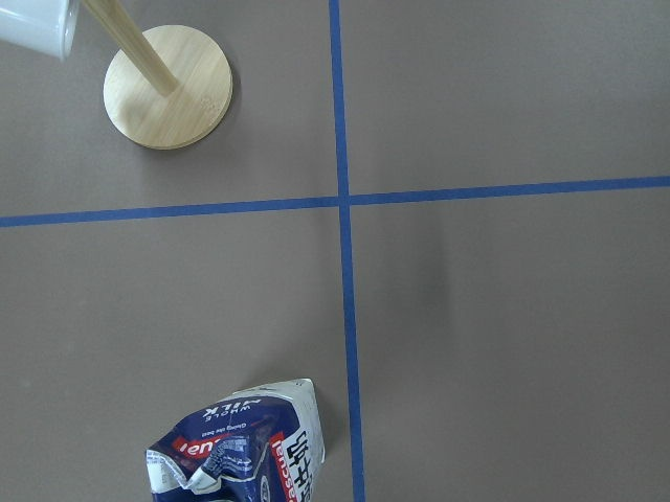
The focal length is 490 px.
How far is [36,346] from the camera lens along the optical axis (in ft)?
1.516

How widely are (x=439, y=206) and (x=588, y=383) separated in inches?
7.97

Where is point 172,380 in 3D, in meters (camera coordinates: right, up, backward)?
(-0.150, -0.116, -0.448)

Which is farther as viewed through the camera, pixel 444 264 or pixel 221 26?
pixel 221 26

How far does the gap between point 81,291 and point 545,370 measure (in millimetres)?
436

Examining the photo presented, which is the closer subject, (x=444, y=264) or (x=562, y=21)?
(x=444, y=264)

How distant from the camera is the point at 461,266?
1.465ft

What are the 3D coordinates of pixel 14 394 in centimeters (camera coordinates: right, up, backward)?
(-30.2, -13.3, -45.6)

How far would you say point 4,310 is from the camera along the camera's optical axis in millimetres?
470

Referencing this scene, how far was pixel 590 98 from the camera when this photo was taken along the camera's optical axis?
46.3cm

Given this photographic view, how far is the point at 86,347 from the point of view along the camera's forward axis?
45.9 cm

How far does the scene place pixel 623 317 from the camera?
0.429 m

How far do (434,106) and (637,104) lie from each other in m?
0.189

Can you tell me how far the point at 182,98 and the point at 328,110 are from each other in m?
0.144

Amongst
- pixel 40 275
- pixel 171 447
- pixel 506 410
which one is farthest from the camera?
pixel 40 275

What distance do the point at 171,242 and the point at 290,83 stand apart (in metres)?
0.197

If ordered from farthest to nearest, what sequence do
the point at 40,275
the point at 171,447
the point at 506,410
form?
1. the point at 40,275
2. the point at 506,410
3. the point at 171,447

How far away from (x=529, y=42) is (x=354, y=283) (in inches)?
11.53

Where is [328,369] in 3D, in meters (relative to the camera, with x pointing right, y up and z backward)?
(-0.007, -0.105, -0.440)

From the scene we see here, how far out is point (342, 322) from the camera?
1.462ft

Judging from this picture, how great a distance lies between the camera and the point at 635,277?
434mm

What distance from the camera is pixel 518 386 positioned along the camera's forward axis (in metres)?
0.426

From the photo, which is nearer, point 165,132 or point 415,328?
point 415,328
